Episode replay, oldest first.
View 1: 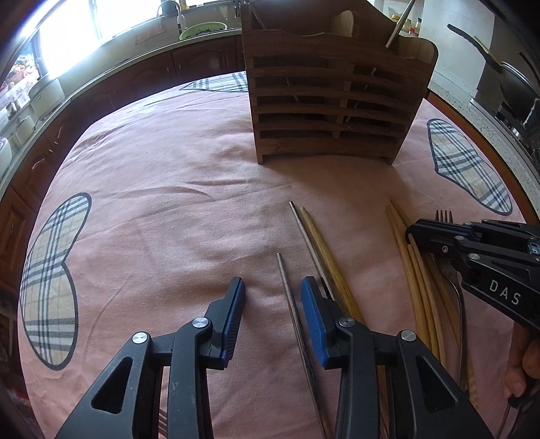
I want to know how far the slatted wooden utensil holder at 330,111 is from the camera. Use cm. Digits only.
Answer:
17.0
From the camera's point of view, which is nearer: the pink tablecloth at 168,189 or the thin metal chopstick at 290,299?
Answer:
thin metal chopstick
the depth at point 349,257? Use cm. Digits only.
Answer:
15.9
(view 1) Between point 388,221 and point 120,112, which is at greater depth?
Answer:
point 120,112
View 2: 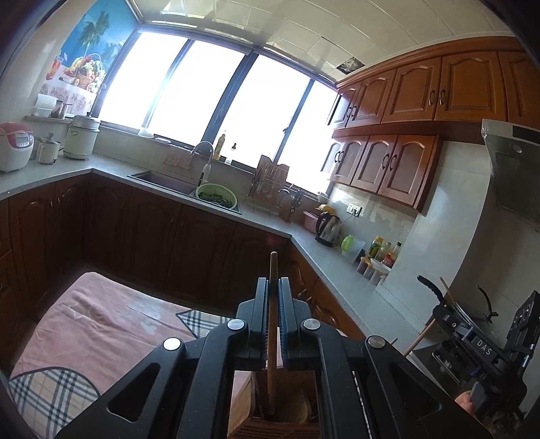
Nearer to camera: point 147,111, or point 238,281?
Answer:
point 238,281
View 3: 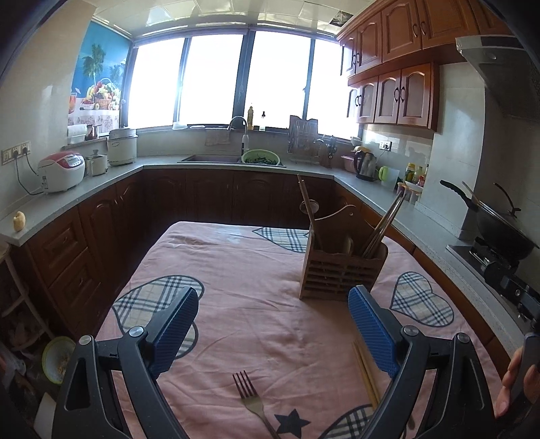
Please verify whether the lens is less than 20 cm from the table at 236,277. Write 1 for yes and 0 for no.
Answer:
0
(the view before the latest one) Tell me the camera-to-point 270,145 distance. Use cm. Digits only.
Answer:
163.1
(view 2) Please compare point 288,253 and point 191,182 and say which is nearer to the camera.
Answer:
point 288,253
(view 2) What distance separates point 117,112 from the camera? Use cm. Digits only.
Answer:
136.6
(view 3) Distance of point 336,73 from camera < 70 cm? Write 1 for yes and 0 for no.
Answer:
0
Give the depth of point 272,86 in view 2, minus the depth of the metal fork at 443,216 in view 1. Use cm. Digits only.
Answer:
135.7
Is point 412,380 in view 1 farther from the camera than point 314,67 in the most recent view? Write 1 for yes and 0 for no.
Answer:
0
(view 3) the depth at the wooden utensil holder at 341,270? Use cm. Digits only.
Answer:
37.2
